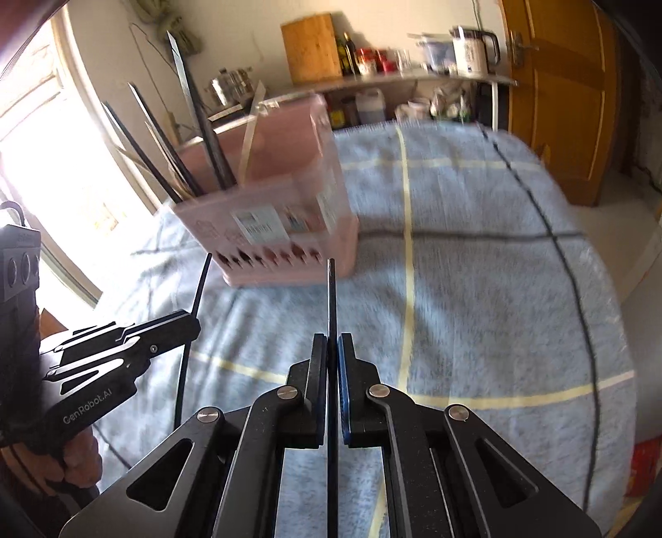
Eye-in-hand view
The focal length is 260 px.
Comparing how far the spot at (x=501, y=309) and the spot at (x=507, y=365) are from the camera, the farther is the spot at (x=501, y=309).
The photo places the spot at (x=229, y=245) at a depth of 22.0 centimeters.
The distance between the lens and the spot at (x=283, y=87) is 123.1 centimeters.
